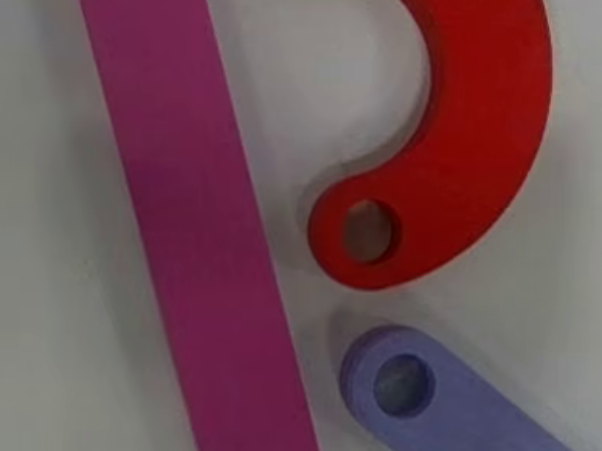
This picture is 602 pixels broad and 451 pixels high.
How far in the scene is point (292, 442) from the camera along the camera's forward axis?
0.15m

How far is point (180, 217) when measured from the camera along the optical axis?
0.15 m

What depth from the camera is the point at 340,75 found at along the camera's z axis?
158mm

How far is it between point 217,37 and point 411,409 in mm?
65

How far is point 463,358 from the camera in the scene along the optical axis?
163 mm

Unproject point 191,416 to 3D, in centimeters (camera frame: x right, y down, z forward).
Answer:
(-1.6, 2.8, 14.7)

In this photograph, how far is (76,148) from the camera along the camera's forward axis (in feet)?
0.49

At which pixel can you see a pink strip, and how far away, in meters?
(207, 265), 0.147 meters

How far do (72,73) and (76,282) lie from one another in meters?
0.03

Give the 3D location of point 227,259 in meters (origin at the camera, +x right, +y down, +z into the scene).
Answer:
(-0.011, 0.005, 0.147)

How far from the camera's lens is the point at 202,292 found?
147mm

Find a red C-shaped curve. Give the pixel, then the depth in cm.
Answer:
(453, 45), 15.6 cm

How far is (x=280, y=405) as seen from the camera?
14.9 centimetres

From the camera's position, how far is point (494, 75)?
157 mm
